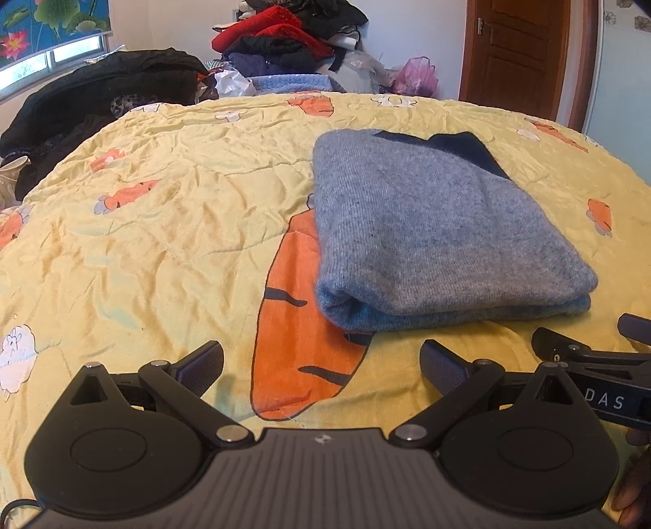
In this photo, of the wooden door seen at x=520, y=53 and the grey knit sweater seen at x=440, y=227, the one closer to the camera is the grey knit sweater.
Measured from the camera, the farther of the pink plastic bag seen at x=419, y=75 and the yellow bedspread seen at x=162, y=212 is the pink plastic bag.
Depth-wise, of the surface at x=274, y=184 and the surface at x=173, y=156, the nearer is the surface at x=274, y=184.
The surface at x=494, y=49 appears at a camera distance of 1578 millimeters.
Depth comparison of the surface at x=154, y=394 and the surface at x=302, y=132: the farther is the surface at x=302, y=132.
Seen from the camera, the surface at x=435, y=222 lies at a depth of 196 millimeters.
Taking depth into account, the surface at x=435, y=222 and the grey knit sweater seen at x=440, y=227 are 5 millimeters apart.
